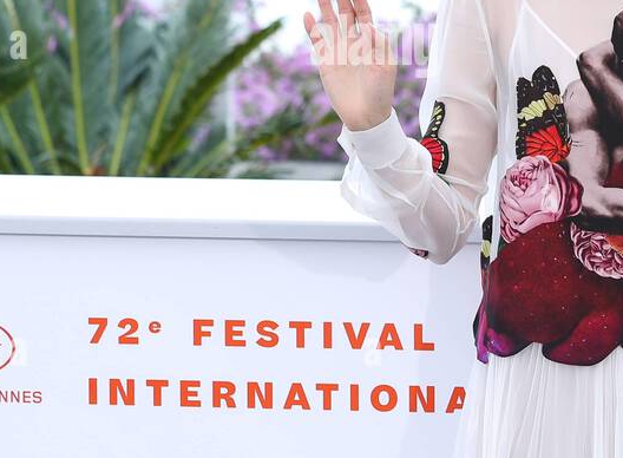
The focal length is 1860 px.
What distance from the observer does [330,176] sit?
234 inches

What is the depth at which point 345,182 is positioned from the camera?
2.27 m

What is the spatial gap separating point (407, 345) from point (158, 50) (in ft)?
10.1

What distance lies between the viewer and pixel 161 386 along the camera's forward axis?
2.75 metres

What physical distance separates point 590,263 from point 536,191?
0.11m

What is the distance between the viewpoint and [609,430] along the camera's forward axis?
2.23 meters

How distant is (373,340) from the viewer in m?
2.71

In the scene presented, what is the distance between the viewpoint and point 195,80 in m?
5.39

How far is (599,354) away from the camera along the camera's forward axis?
2214 mm

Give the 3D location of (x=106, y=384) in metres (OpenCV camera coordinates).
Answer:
(-0.30, 0.23, 2.76)

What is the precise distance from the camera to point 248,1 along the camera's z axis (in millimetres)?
6106

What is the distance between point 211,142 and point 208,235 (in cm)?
311

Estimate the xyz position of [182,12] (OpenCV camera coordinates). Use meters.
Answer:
(-0.39, -0.66, 5.62)

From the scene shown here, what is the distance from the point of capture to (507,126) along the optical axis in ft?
7.39

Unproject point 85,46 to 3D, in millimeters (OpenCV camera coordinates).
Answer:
(-672, -542, 5537)

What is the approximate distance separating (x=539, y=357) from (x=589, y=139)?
0.27 metres

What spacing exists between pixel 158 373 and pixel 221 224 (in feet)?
0.80

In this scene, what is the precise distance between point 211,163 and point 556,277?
3.41 m
